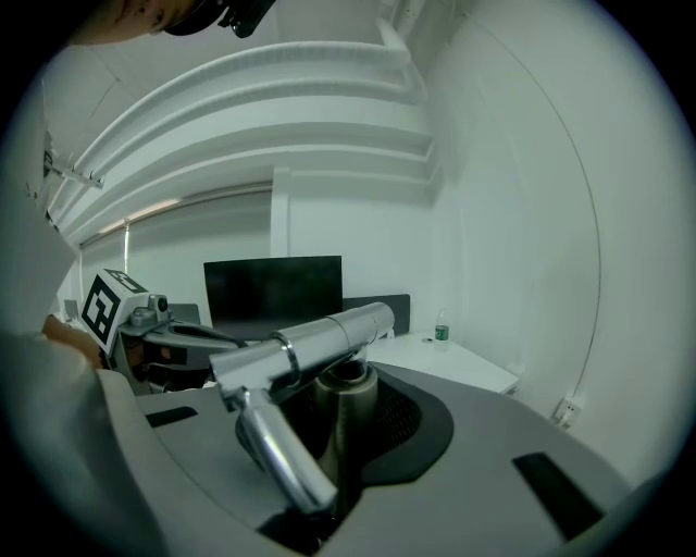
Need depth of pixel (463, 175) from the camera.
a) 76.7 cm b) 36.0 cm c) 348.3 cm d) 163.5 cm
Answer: a) 76.7 cm
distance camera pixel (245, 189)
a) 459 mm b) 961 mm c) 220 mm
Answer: b) 961 mm
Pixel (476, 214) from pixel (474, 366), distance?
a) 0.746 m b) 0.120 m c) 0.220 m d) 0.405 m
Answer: a) 0.746 m
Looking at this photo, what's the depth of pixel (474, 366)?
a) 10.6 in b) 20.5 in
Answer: b) 20.5 in
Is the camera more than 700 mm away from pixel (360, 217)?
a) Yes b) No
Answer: a) Yes
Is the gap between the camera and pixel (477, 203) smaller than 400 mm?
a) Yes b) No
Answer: b) No
